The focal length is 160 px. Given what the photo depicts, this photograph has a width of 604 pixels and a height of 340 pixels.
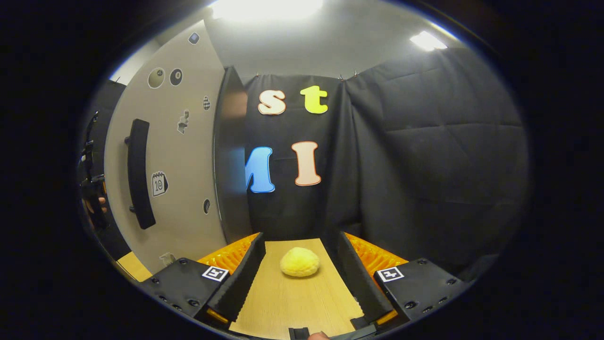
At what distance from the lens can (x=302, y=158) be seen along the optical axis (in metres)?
0.983

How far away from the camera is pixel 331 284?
42.5 cm

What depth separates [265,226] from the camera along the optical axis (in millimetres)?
911

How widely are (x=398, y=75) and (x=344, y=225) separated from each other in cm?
120.6

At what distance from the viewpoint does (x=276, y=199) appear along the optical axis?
3.060ft

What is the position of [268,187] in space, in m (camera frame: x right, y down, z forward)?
(-0.214, 0.099, 0.907)

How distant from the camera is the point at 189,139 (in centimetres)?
27.4

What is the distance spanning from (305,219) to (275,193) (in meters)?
0.279

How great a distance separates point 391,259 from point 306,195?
0.899 m

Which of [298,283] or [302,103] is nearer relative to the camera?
[298,283]

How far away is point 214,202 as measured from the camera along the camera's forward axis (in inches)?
15.22

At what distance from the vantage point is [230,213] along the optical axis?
46.3cm

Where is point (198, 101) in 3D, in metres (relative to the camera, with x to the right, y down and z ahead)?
(-0.275, -0.215, 0.285)

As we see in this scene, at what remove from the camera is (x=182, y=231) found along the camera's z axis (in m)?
0.216

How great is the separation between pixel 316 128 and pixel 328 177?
399mm

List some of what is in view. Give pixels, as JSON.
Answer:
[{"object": "light wood-grain table", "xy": [292, 302]}]

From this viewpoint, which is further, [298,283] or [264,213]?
[264,213]
